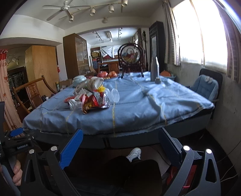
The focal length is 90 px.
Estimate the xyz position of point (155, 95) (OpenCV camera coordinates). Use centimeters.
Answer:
(15.4, -3.2, 40.2)

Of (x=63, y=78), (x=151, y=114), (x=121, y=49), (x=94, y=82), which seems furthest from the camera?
(x=63, y=78)

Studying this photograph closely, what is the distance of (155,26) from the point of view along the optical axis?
152.5 centimetres

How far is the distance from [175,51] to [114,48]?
4515 mm

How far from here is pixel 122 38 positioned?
14.072 ft

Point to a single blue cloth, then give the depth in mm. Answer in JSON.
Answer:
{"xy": [135, 108], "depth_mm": 303}

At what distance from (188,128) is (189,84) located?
4.277 ft

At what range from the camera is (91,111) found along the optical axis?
30.6 centimetres

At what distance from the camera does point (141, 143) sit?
0.918ft

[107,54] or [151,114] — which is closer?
[151,114]

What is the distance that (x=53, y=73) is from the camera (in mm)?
2086

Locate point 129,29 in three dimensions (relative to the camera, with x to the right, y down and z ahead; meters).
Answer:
(0.363, -3.160, 3.098)

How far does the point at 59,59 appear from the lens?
220.9 cm

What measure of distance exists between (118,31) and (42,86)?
359.3cm

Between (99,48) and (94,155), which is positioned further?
(99,48)

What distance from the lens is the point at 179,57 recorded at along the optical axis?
4.218 ft

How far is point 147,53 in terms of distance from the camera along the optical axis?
2474 millimetres

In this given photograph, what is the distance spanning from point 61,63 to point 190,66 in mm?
3260
